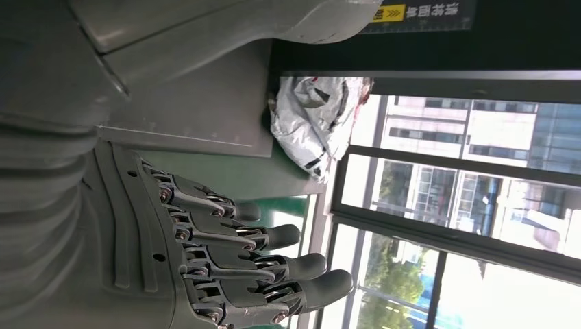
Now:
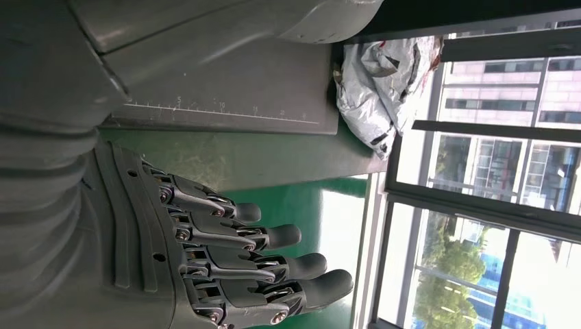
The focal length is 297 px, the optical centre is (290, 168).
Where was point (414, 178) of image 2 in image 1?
[359, 201]
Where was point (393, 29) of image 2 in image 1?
[322, 68]
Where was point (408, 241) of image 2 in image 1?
[355, 262]
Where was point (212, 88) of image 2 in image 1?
[140, 109]
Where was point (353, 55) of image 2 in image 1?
[288, 86]
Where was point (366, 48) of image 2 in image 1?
[298, 81]
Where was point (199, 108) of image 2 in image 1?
[124, 127]
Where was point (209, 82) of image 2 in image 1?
[136, 104]
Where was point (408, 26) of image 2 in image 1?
[331, 66]
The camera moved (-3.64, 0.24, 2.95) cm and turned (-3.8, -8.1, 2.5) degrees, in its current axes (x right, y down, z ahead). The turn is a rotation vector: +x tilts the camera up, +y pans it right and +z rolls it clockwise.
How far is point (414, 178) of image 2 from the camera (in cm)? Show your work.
Same point in image 1: (359, 201)
Lens distortion: small
With the camera's turn undone = (359, 201) rotated by (3.8, 8.1, -2.5) degrees = (406, 178)
Disparity in x = 406 − 414 = -8 px, too small to triangulate
Estimated depth ≈ 234.9 cm
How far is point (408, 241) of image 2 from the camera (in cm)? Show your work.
Same point in image 1: (355, 262)
Lens distortion: small
With the camera's turn undone = (355, 262) rotated by (3.8, 8.1, -2.5) degrees = (403, 240)
Disparity in x = 403 − 408 = -5 px, too small to triangulate
Estimated depth ≈ 237.4 cm
